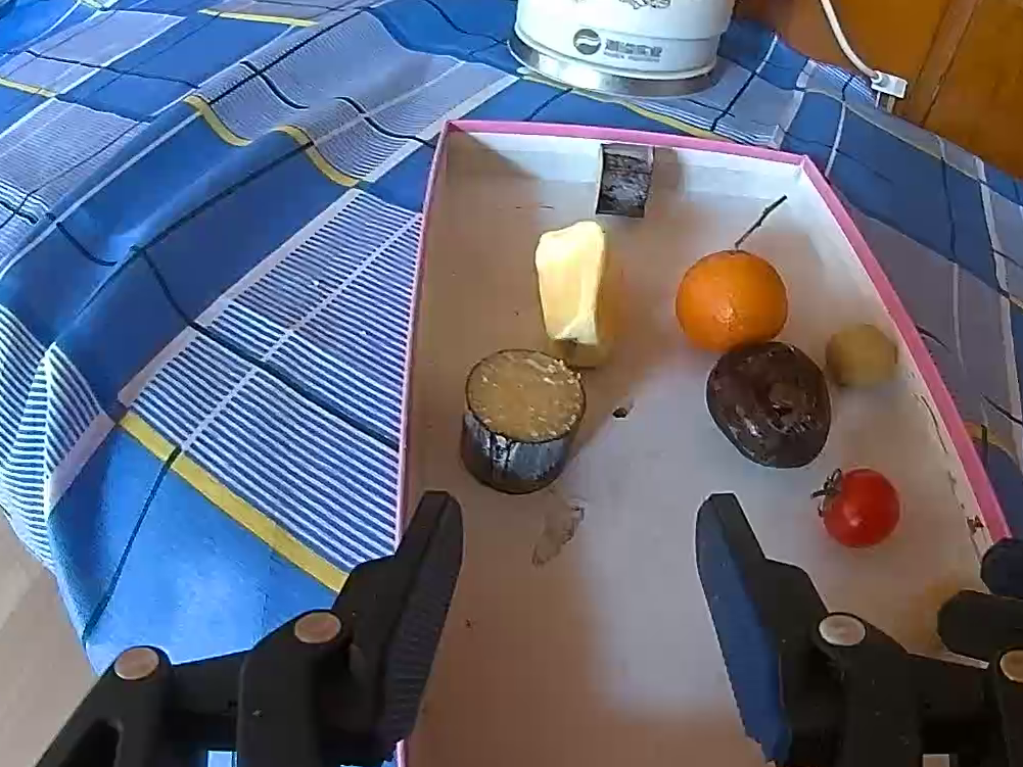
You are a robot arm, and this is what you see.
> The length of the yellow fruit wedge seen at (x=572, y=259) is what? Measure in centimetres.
5.0
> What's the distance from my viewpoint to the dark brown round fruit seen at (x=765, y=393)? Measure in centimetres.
19.7
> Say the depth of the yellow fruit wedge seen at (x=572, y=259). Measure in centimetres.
21.4
